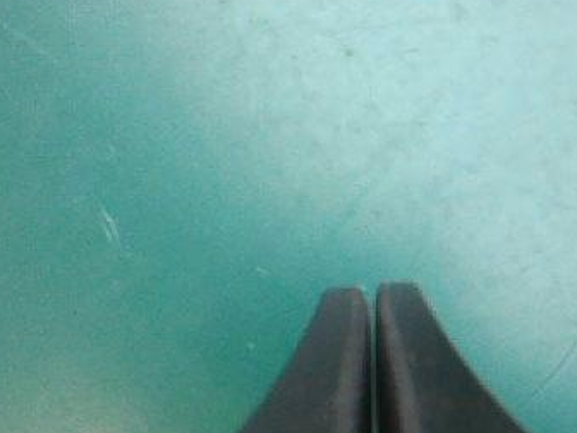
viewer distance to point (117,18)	18.1 centimeters
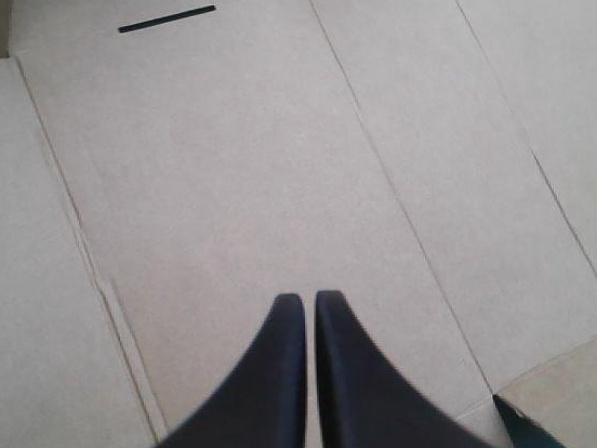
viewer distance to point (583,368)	33.5 centimeters
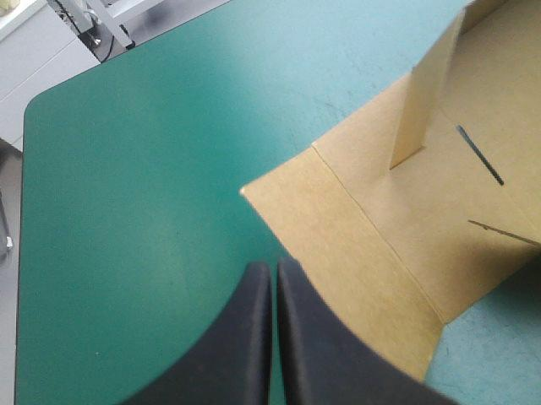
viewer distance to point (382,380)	6.3 centimeters
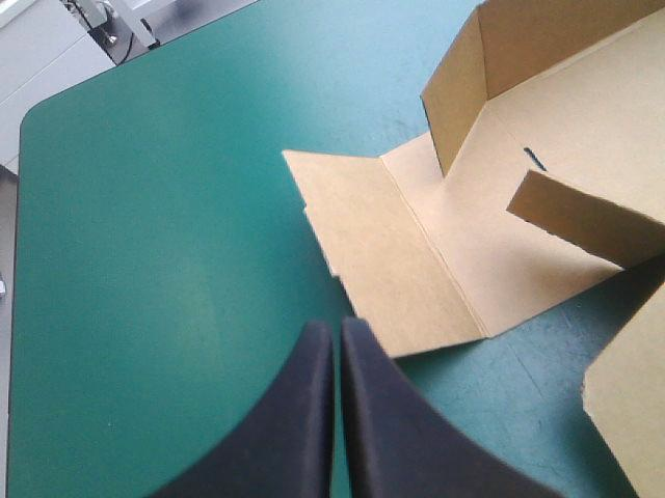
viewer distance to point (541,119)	41.2 centimeters
